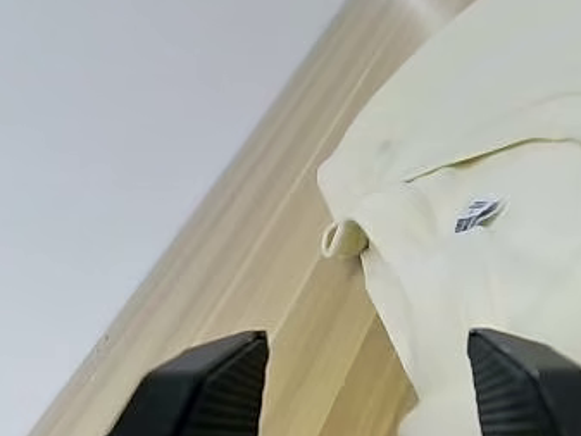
Could you estimate how far pixel <18, 204> is from the camera? No need to be exact. Write numbers in words.
Answer: Five hundred forty-nine millimetres
What's the distance from my viewpoint to pixel <14, 181>? No need to be exact. Write numbers in words.
Answer: Five hundred fifty-two millimetres
Let me know whether pixel <276, 230> is farther from the camera than 290 millimetres. Answer yes or no.
Answer: Yes
Of pixel <480, 390> and pixel <62, 286>, which is a longer way from the camera?
Answer: Pixel <62, 286>
Find the distance between pixel <119, 298> and the camera. No need to be exact. Write numbers in words.
Answer: Five hundred seventy-seven millimetres
Is pixel <256, 397> less than 50 millimetres away from where the picture was taken? Answer yes or no.
Answer: No
I'm wondering how far pixel <14, 181> is from pixel <256, 397>. No need to be exact. Write numbers in words.
Answer: Five hundred thirty-three millimetres
Give me the direct distance from pixel <119, 298> to pixel <480, 390>. No need to be exact. Write numbers in words.
Answer: Five hundred thirty-seven millimetres
